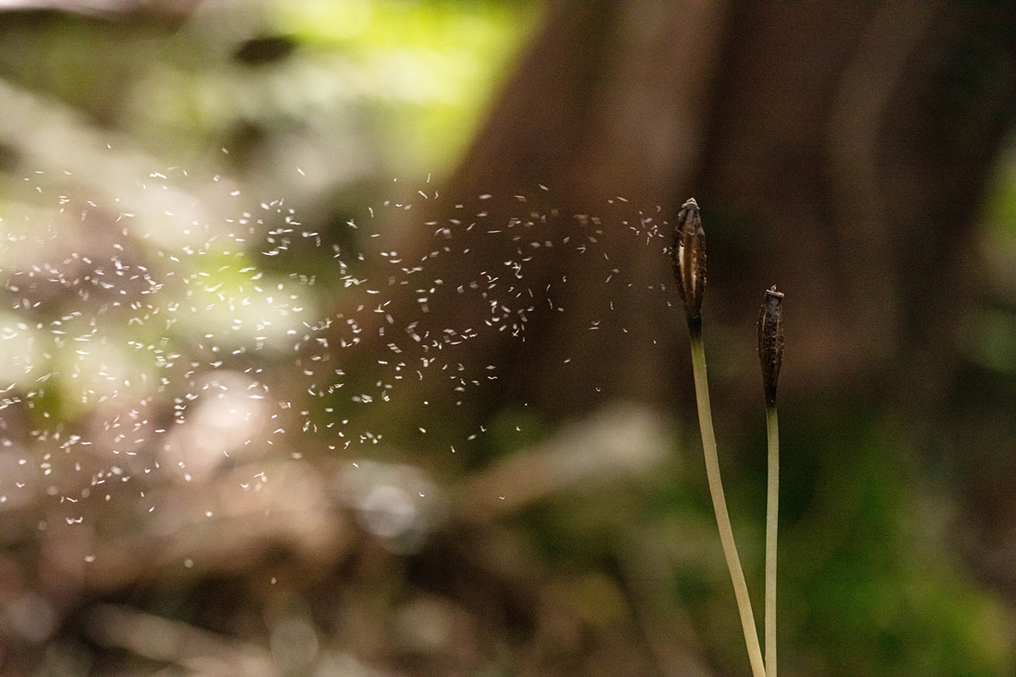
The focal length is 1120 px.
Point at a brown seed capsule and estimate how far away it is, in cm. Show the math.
Pixel: (690, 259)
Endpoints: (688, 200), (692, 323)
Size in the image = √((692 − 688)² + (323 − 200)²) = 123 px
Actual size ≈ 2.1 cm
Distance from the camera = focal length × actual size / size in the image = 1120 × 2.1 / 123 = 19.1 cm
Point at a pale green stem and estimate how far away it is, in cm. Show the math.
Pixel: (771, 543)
Endpoints: (769, 675), (773, 404)
Size in the image = √((773 − 769)² + (675 − 404)²) = 271 px
Actual size ≈ 5.0 cm
Distance from the camera = focal length × actual size / size in the image = 1120 × 5.0 / 271 = 20.7 cm
